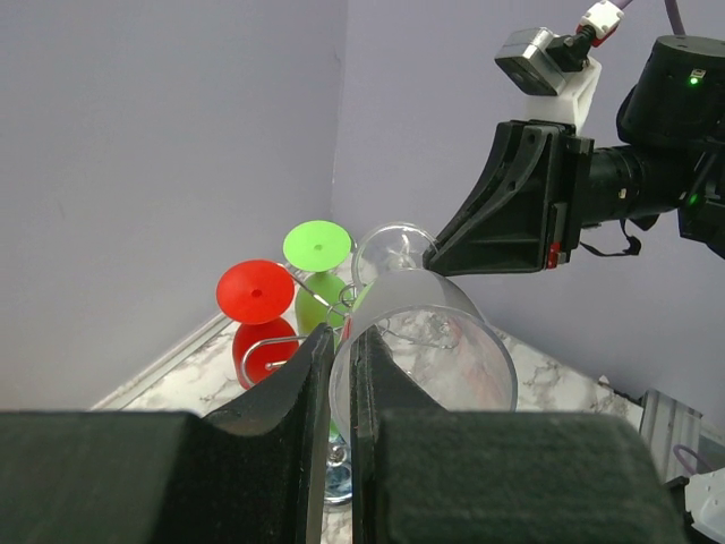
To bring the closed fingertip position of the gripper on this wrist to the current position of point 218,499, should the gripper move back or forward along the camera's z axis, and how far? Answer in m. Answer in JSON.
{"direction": "back", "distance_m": 0.115}

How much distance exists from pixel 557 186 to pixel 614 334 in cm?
62.9

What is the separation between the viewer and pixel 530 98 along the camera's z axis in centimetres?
31.3

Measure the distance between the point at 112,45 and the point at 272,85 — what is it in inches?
10.42

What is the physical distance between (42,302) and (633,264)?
858mm

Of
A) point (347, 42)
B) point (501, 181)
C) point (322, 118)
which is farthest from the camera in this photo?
point (322, 118)

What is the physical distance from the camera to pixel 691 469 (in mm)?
716

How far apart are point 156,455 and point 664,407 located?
0.976 metres

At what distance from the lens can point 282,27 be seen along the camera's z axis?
0.660 metres

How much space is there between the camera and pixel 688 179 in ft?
1.020

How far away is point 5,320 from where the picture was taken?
1.691 ft

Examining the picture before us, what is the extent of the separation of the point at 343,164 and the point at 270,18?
359 millimetres

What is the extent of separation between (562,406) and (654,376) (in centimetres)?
18.8

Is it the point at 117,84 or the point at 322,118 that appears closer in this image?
the point at 117,84

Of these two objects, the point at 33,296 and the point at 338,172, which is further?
the point at 338,172

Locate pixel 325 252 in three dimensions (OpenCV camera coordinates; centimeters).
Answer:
(-4.5, -2.8, 49.1)

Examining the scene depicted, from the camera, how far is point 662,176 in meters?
0.308

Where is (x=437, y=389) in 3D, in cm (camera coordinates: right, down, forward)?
(2.9, 4.5, 17.9)

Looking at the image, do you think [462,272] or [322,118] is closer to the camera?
[462,272]

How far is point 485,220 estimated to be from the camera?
30.4 centimetres

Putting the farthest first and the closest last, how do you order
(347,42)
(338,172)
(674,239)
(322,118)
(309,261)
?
(338,172), (322,118), (347,42), (674,239), (309,261)

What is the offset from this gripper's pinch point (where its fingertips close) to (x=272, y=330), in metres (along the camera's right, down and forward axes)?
(-0.096, 0.039, 0.337)

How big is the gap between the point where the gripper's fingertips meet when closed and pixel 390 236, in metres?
0.181

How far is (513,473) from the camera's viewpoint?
0.031 metres

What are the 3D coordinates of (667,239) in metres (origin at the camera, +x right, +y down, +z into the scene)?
(0.459, -0.058, 0.670)

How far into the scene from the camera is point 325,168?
946 mm

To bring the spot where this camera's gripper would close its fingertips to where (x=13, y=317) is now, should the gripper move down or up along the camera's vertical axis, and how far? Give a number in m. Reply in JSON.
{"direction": "down", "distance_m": 0.029}
